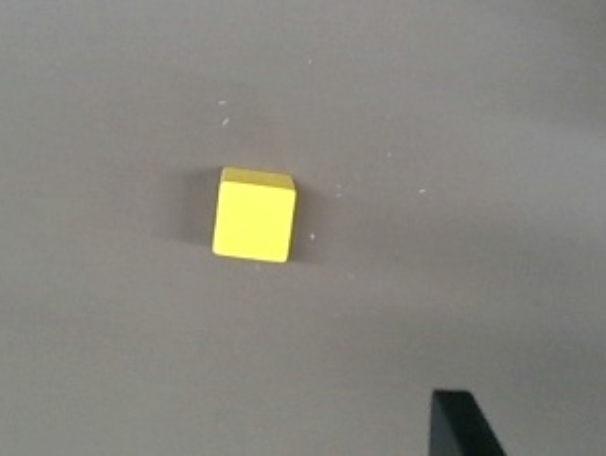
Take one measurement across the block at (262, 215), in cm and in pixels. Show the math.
Physical span ≈ 5.3 cm
Edges: (214, 211), (294, 219)
Apparent span = √((294 − 214)² + (219 − 211)²) = 80 px
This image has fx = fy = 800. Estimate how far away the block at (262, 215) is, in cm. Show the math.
Depth = focal length × physical span / apparent span = 800 × 5.3 / 80 = 53.0 cm
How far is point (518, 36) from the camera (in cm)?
55.3
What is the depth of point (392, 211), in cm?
57.2
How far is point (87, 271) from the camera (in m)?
0.582
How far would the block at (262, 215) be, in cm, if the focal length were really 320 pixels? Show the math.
Depth = focal length × physical span / apparent span = 320 × 5.3 / 80 = 21.2 cm
